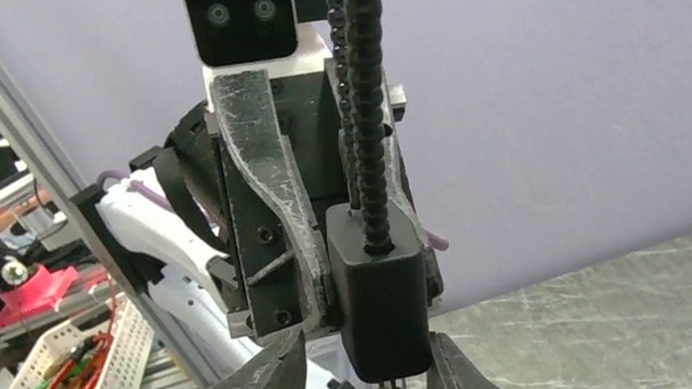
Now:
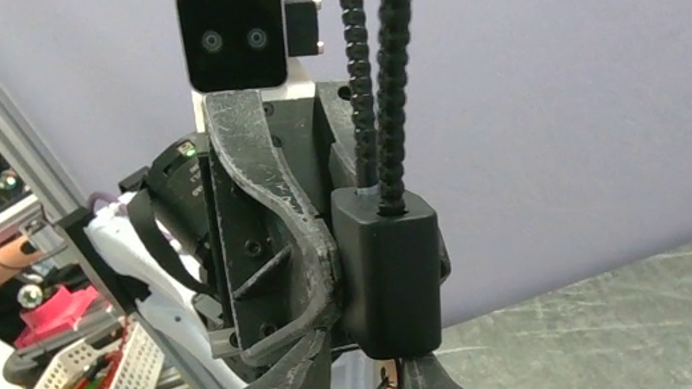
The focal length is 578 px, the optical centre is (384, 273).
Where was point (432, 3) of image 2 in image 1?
[436, 6]
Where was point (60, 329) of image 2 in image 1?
[41, 310]
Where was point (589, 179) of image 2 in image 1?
[575, 179]
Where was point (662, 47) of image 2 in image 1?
[649, 57]
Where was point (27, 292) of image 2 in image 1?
[12, 268]
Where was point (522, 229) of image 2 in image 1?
[511, 224]
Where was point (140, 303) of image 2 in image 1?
[151, 285]
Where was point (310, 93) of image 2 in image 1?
moved
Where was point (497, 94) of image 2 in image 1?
[493, 96]
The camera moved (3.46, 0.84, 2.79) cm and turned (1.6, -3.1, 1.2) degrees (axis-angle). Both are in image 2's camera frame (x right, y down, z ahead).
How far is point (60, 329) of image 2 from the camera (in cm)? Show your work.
Match in image 1: (41, 310)
Lens distortion: small
Corrected for the turn = (41, 310) rotated by (-1.6, 3.1, -1.2) degrees = (82, 332)
Shift in x = 82 - 60 = 22 px
Pixels from centre = 82 - 384 = -302 px
Depth = (focal length × move right - pixels from centre × move ahead) / shift = (578 × 3.46 - (-302) × 2.79) / 22 = (1999.88 - (-842.58)) / 22 = 2842.46 / 22 = 129.2 cm
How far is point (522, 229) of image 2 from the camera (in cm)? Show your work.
Match in image 1: (511, 224)
Lens distortion: small
Corrected for the turn = (511, 224) rotated by (-1.6, 3.1, -1.2) degrees = (543, 237)
Shift in x = 543 - 522 = 21 px
Pixels from centre = 543 - 384 = 159 px
Depth = (focal length × move right - pixels from centre × move ahead) / shift = (578 × 3.46 - 159 × 2.79) / 21 = (1999.88 - 443.61) / 21 = 1556.27 / 21 = 74.1 cm
